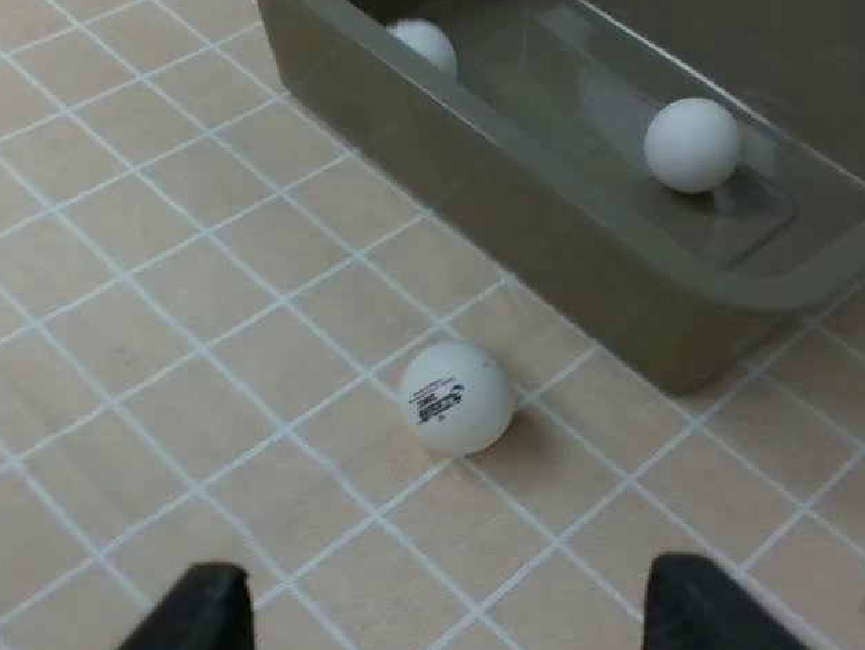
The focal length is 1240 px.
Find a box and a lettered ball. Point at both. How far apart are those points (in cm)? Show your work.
Box: at (496, 209), depth ≈ 47.6 cm
Lettered ball: at (455, 399), depth ≈ 42.1 cm
Difference across the image ≈ 7.2 cm
Depth difference = 47.6 - 42.1 = 5.5 cm
Distance = sqrt(difference across the image^2 + depth difference^2) = sqrt(7.2^2 + 5.5^2) = 9.1 cm
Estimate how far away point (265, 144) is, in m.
0.552
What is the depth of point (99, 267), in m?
0.495
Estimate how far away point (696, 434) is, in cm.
46.5
